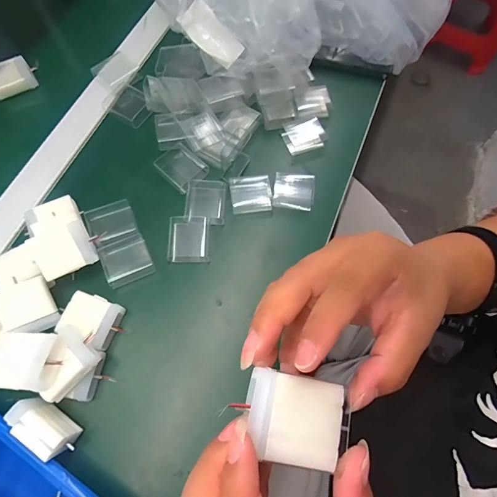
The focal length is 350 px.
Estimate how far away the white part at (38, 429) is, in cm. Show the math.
Endpoints: (15, 402), (72, 451)
Real size ≈ 6.0 cm
Size in the image = √((72 − 15)² + (451 − 402)²) = 75 px
Depth = focal length × real size / size in the image = 350 × 6.0 / 75 = 28.0 cm
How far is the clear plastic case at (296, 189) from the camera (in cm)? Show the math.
Endpoints: (272, 191), (314, 191)
Real size ≈ 4.6 cm
Size in the image = 314 − 272 = 42 px
Depth = focal length × real size / size in the image = 350 × 4.6 / 42 = 38.3 cm
